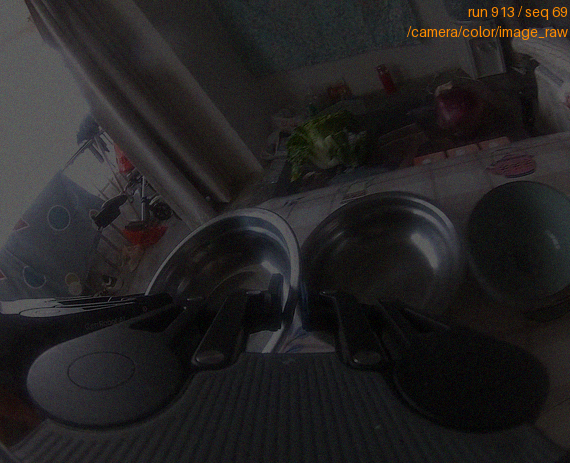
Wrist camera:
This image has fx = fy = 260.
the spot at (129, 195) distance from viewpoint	182 cm
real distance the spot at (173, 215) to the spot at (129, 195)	43 cm
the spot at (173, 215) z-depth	209 cm
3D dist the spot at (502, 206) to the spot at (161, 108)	165 cm
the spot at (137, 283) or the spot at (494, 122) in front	the spot at (494, 122)
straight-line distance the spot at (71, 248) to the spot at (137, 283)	71 cm
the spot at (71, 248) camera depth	164 cm
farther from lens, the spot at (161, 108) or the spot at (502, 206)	the spot at (161, 108)
